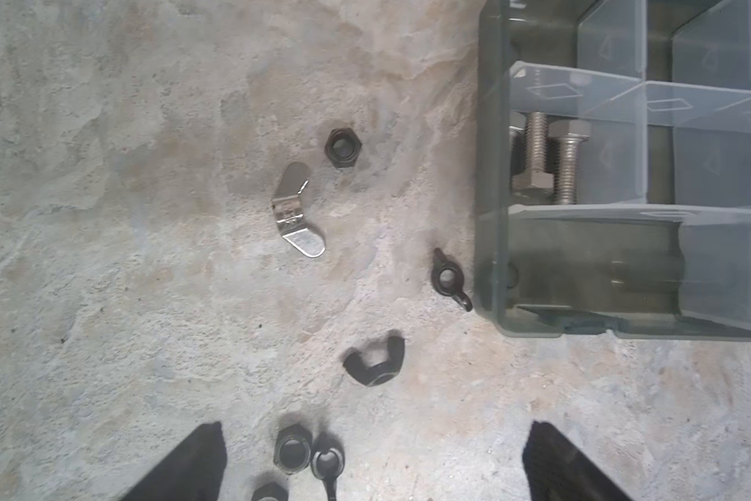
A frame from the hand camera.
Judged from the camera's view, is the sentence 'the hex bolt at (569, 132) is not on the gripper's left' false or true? true
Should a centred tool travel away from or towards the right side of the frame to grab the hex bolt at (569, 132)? towards
